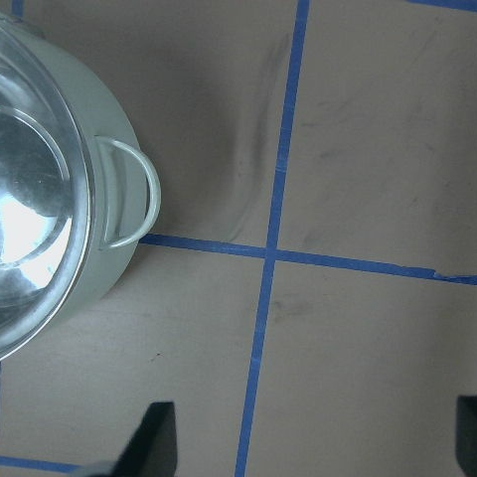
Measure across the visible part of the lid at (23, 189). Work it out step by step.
True size: about 18.4 cm
Opposite edges: (23, 47), (23, 343)
Size in pixels = 343 - 47 = 296 px
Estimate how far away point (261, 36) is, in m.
0.40
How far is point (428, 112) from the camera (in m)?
0.41
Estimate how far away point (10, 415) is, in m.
0.44
